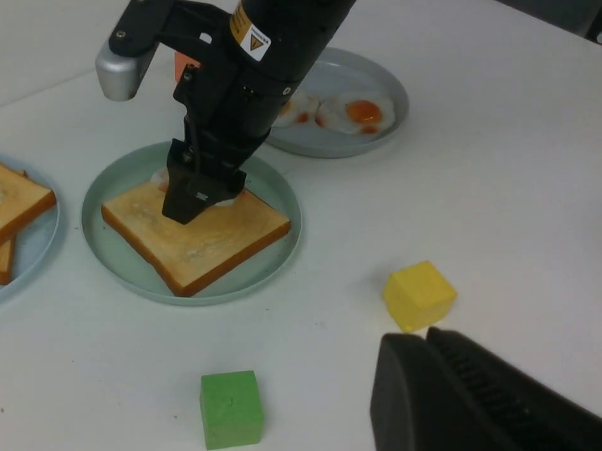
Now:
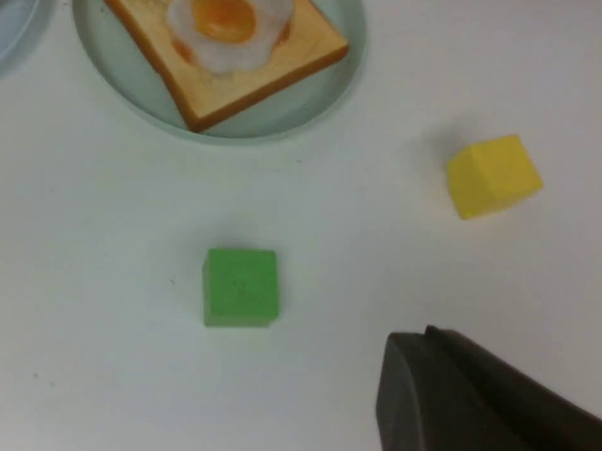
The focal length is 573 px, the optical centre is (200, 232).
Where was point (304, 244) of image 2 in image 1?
[283, 371]
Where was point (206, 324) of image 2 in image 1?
[207, 446]
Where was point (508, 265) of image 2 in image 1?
hidden
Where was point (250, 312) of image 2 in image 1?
[242, 421]
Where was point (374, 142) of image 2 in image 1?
[324, 287]
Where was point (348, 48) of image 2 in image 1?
[290, 224]
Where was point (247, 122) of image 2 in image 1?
[221, 286]
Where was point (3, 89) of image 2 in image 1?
[31, 292]
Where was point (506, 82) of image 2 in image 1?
[418, 229]
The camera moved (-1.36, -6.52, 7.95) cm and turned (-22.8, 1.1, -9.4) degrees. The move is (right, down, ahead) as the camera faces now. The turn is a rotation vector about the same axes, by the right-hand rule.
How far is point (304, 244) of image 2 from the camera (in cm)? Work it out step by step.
Same point in image 1: (283, 371)
Lens distortion: small
Corrected for the turn = (283, 371) rotated by (22.8, -1.1, 9.4) degrees = (266, 151)
Parallax in y = 151 - 244 = -93 px
Pixels from centre = 151 - 232 = -81 px
Depth = (focal length · move down - pixels from centre · move ahead) / parallax = (573 · (-6.52) - (-81) · 7.95) / (-93) = (-3735.96 - (-643.95)) / (-93) = -3092.01 / (-93) = 33.2 cm
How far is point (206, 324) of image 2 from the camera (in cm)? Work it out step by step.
Same point in image 1: (207, 446)
Lens distortion: small
Corrected for the turn = (207, 446) rotated by (22.8, -1.1, 9.4) degrees = (181, 207)
Parallax in y = 207 - 324 = -117 px
Pixels from centre = 207 - 232 = -25 px
Depth = (focal length · move down - pixels from centre · move ahead) / parallax = (573 · (-6.52) - (-25) · 7.95) / (-117) = (-3735.96 - (-198.75)) / (-117) = -3537.21 / (-117) = 30.2 cm
